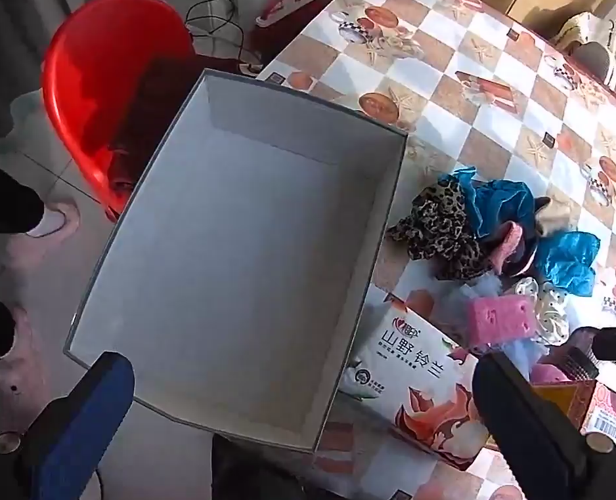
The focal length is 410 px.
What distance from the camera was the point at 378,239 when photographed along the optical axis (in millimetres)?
327

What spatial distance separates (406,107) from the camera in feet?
1.577

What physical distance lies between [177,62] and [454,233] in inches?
24.07

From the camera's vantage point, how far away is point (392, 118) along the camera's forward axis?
0.474m

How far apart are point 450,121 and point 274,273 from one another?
11.86 inches

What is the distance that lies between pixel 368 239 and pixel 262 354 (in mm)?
151

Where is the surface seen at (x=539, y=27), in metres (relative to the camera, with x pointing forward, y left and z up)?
(0.723, -0.543, 0.515)

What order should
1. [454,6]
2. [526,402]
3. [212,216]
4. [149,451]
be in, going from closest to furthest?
1. [526,402]
2. [212,216]
3. [454,6]
4. [149,451]

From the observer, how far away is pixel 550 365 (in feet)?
1.198

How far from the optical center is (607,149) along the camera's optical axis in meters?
0.510

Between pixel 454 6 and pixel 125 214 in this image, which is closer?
pixel 125 214

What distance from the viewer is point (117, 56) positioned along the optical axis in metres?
0.590

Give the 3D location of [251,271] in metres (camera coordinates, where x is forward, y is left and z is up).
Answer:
(0.397, 0.056, -0.021)

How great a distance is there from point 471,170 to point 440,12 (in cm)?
31.7

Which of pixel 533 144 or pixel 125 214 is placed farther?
pixel 533 144

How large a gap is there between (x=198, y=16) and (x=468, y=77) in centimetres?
97.0

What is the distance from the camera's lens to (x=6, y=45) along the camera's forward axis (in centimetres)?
75.3

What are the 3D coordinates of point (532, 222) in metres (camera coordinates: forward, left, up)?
(0.403, -0.252, 0.029)

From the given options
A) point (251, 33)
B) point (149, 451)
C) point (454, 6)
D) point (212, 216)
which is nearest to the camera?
point (212, 216)

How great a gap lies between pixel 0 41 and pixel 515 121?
118.9 cm

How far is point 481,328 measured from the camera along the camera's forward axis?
34.5cm

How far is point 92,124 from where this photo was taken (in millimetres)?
614

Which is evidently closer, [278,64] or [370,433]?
[370,433]
